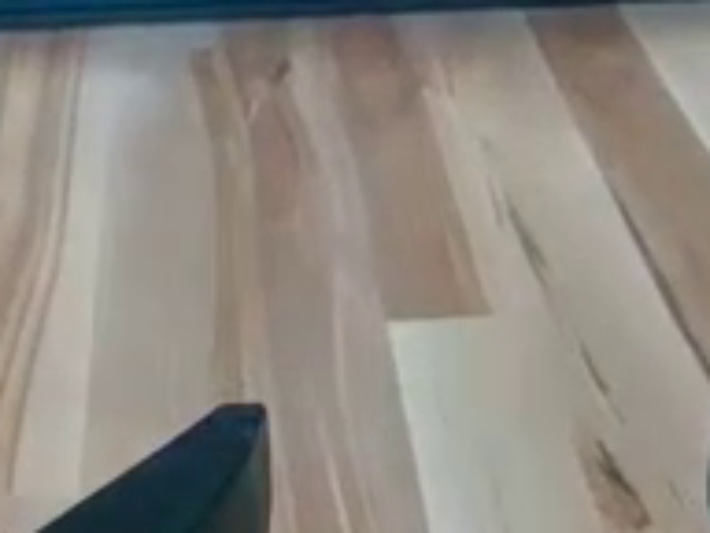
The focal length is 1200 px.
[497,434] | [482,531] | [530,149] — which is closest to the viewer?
[482,531]

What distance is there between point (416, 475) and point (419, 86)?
0.202m

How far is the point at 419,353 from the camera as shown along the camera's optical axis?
0.354 metres

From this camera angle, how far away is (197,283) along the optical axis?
0.378 meters

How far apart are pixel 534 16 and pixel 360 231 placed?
0.176 metres

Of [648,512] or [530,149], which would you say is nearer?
[648,512]

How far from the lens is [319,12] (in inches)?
20.43

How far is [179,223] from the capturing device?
1.323 feet

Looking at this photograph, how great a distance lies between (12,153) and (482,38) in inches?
7.87

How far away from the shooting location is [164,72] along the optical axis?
0.482m

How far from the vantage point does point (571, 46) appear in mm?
503

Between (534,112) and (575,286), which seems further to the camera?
(534,112)

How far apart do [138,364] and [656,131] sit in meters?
0.218

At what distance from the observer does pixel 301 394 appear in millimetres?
340

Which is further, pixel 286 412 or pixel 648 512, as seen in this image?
pixel 286 412

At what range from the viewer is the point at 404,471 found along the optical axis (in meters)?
0.317

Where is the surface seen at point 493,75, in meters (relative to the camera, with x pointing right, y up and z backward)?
(0.056, 0.077, -0.482)

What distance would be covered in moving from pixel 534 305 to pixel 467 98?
0.126 m

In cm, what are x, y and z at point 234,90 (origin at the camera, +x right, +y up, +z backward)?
(-4.7, 6.9, -47.2)

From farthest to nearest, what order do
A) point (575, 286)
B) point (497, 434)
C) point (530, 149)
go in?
point (530, 149) → point (575, 286) → point (497, 434)

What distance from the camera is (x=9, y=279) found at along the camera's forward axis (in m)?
0.380

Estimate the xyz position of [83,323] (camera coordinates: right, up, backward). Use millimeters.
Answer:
(-81, -17, -364)

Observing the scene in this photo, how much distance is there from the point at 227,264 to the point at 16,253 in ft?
0.225
